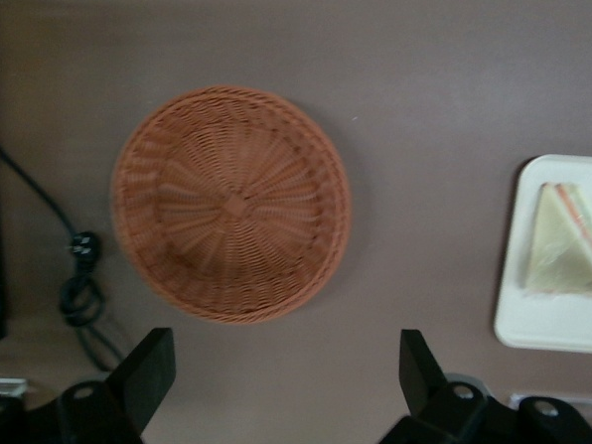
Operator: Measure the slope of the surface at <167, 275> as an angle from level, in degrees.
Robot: 56 degrees
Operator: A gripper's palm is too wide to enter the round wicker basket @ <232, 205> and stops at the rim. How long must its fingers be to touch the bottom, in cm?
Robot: 4.6cm
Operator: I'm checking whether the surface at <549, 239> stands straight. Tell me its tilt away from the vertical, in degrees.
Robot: 89 degrees
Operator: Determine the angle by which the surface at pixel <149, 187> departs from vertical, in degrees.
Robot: 35 degrees
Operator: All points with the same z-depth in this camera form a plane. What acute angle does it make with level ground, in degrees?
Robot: 13 degrees
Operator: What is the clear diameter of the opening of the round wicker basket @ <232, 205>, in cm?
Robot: 27.4cm
